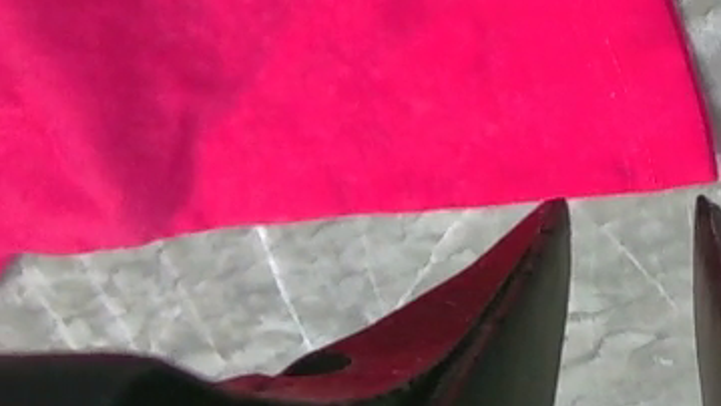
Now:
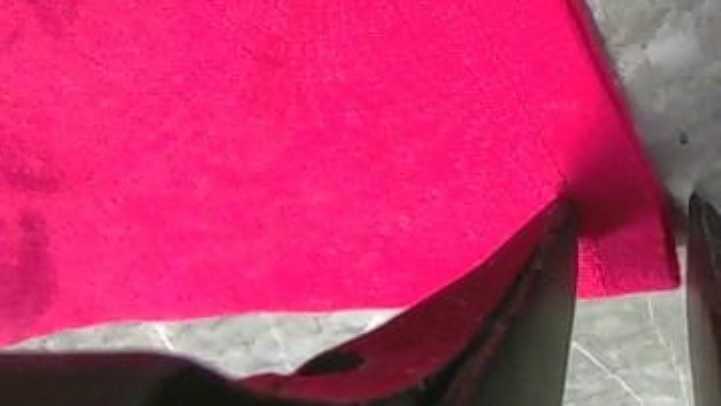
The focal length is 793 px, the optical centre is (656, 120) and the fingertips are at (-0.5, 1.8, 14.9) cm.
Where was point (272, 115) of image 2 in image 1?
[398, 30]
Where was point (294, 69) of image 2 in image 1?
out of view
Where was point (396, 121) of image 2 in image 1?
[498, 37]
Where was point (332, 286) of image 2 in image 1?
[423, 189]
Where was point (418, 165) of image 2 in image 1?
[510, 77]
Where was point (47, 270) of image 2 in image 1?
[188, 170]
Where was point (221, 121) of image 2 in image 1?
[357, 34]
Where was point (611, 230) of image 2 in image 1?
[662, 135]
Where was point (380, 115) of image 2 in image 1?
[486, 31]
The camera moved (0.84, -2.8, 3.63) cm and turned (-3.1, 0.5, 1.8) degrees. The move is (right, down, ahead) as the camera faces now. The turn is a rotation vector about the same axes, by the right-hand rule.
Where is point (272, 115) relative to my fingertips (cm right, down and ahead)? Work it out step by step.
In image 1: (398, 30)
Lens distortion: small
Without the rotation = (398, 30) rotated by (3.1, -0.5, -1.8) degrees = (385, -6)
Parallax in y = -6 - 115 = -121 px
Pixels from centre = -6 - 120 = -126 px
Depth = (focal length * move down - pixels from centre * move ahead) / parallax = (793 * (-2.8) - (-126) * 3.63) / (-121) = (-2220.4 - (-457.38)) / (-121) = -1763.02 / (-121) = 14.6 cm
Right of the camera = (x - centre x) * depth / focal length = (272 - 656) * 14.6 / 793 = -7.1 cm
Down from the camera = (y - centre y) * depth / focal length = (115 - 120) * 14.6 / 793 = -0.1 cm
Offset = (right, down, depth) - fingertips = (-7.1, -0.1, 14.6) - (-0.5, 1.8, 14.9) = (-6.6, -1.9, -0.3) cm
Between the fingers? no
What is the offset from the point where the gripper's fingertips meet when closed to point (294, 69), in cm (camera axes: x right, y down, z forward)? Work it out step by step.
In image 1: out of view, so can't triangulate
Depth: about 13.7 cm
Right of the camera = (x - centre x) * depth / focal length = (294 - 656) * 13.7 / 793 = -6.3 cm
Down from the camera = (y - centre y) * depth / focal length = (69 - 120) * 13.7 / 793 = -0.9 cm
Offset = (right, down, depth) - fingertips = (-6.3, -0.9, 13.7) - (-0.5, 1.8, 14.9) = (-5.8, -2.7, -1.2) cm
Between the fingers? no
